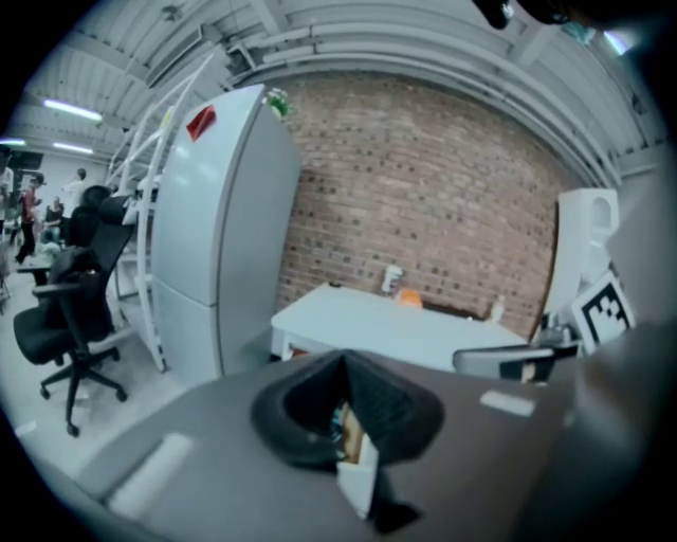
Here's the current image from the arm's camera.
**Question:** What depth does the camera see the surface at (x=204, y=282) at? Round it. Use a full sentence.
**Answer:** In this image, the depth of the surface at (x=204, y=282) is roughly 0.46m.

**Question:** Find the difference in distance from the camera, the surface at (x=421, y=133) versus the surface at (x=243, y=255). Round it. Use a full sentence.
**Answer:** In this image, the surface at (x=421, y=133) is behind the surface at (x=243, y=255) by roughly 0.17m.

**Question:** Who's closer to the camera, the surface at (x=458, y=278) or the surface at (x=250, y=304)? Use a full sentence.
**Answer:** Comparing how far the surface at (x=458, y=278) and the surface at (x=250, y=304) are from the camera, the nearer is the surface at (x=250, y=304).

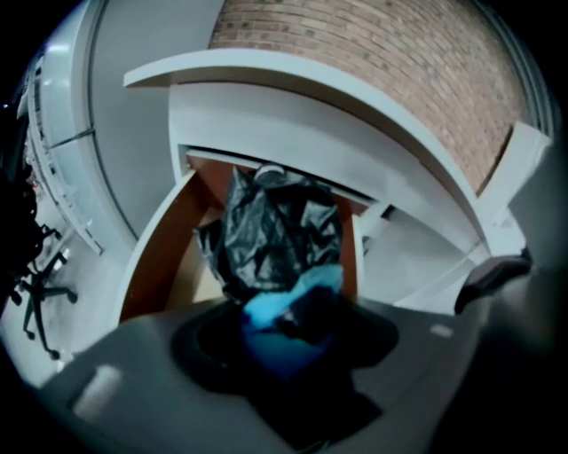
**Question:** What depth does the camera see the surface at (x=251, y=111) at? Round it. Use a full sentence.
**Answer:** In this image, the depth of the surface at (x=251, y=111) is roughly 0.11m.

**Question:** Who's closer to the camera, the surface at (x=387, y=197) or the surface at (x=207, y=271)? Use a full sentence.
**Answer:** Comparing how far the surface at (x=387, y=197) and the surface at (x=207, y=271) are from the camera, the nearer is the surface at (x=387, y=197).

